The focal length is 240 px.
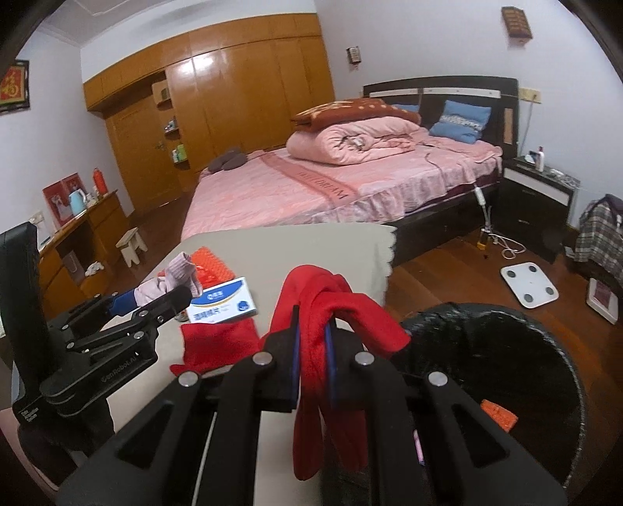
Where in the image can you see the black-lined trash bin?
[545, 331]

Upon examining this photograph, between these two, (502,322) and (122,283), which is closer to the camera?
(502,322)

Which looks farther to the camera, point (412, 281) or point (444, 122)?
point (444, 122)

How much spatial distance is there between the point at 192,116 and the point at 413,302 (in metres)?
3.29

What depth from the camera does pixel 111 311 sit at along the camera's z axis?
5.64 inches

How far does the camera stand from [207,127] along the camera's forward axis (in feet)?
8.74

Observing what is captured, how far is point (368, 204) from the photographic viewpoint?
0.94 metres

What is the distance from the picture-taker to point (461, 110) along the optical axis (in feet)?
4.06

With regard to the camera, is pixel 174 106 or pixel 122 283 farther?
pixel 174 106

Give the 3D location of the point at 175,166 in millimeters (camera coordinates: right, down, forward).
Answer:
(-2028, -1320, 2933)

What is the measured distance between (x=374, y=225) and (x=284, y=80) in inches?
128.37

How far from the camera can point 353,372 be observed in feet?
0.24

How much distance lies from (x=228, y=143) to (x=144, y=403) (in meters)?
3.31

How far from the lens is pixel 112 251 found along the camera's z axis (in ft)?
5.46

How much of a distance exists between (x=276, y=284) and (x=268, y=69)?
340.4 centimetres

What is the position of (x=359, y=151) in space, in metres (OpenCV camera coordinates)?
(0.251, -0.550, 1.171)

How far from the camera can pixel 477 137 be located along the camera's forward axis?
3.873ft

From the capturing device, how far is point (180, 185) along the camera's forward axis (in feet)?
10.64
